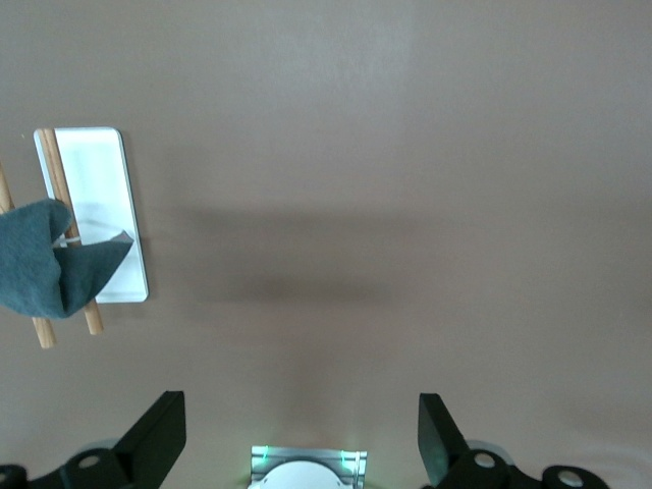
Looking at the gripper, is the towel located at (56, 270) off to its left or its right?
left
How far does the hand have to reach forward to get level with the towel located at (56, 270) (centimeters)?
22.0
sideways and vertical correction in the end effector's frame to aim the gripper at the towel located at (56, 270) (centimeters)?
25.6 to the left; 2.2 up
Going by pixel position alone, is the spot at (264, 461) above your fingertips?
no
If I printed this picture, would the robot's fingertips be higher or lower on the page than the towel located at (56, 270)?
lower
